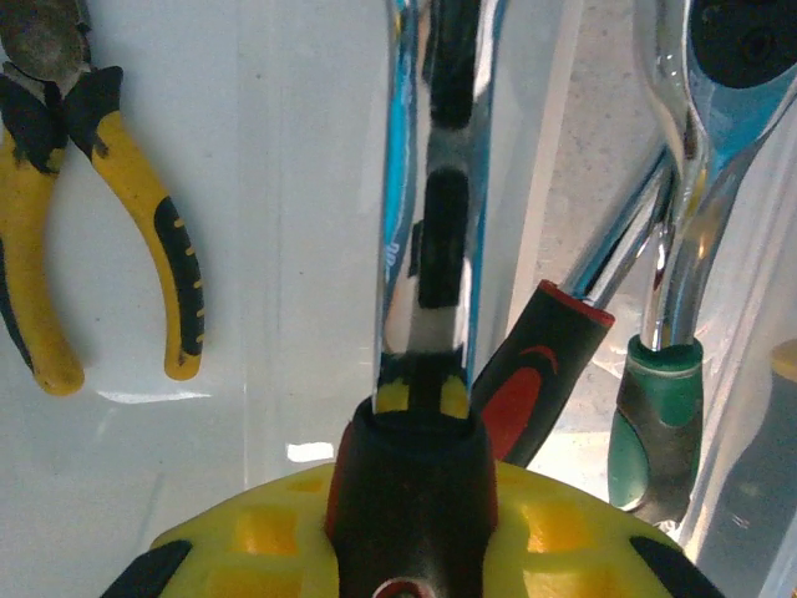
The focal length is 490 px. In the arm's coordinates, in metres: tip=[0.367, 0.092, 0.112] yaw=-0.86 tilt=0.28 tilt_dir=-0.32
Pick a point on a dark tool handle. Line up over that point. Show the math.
Dark tool handle: pixel (524, 385)
Going straight down, the gripper lands at: (343, 317)
Error right in the image: about 0.028 m
Error up in the image: about 0.013 m (measured in the arm's xy plane; from this camera angle, the point appears below the landing spot)
Image right, in the arm's axes = (cos(yaw), sin(yaw)) = (cos(-0.86), sin(-0.86)) = (0.652, -0.758)
Image up, in the arm's axes = (-sin(yaw), cos(yaw)) = (0.758, 0.652)
Move = error right * image right + error up * image up = 0.028 * (0.652, -0.758) + 0.013 * (0.758, 0.652) = (0.028, -0.013) m
Goal = tip + move = (0.367, 0.092) + (0.028, -0.013) = (0.395, 0.079) m
Length of the move = sqrt(0.028^2 + (-0.013)^2) = 0.031 m
Already lined up (within 0.02 m)? 0.031 >= 0.02, so no
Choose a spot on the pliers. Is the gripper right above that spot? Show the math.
Pliers: pixel (56, 99)
Going straight down, the gripper lands at: (343, 317)
Error right in the image: about -0.077 m
Error up in the image: about 0.076 m
Image right, in the arm's axes = (cos(yaw), sin(yaw)) = (cos(-0.86), sin(-0.86)) = (0.652, -0.758)
Image up, in the arm's axes = (-sin(yaw), cos(yaw)) = (0.758, 0.652)
Move = error right * image right + error up * image up = -0.077 * (0.652, -0.758) + 0.076 * (0.758, 0.652) = (0.007, 0.108) m
Goal = tip + move = (0.367, 0.092) + (0.007, 0.108) = (0.374, 0.200) m
Length of the move = sqrt(0.007^2 + 0.108^2) = 0.108 m
Lined up (within 0.02 m)? 0.108 >= 0.02, so no
